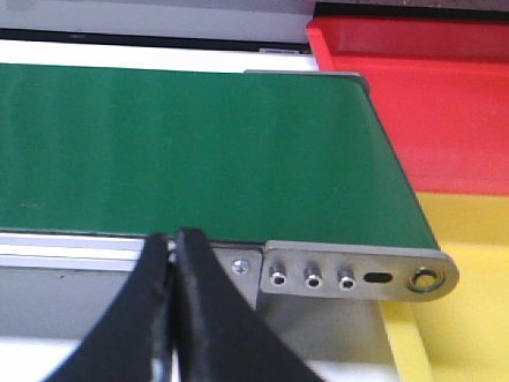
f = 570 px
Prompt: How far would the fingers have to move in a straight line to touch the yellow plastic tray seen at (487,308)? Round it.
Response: 25 cm

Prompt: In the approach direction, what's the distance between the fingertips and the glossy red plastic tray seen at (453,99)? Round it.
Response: 35 cm

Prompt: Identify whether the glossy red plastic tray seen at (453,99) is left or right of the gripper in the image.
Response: Right

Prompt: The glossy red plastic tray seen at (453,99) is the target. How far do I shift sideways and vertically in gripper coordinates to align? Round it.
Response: 23 cm to the right, 8 cm down

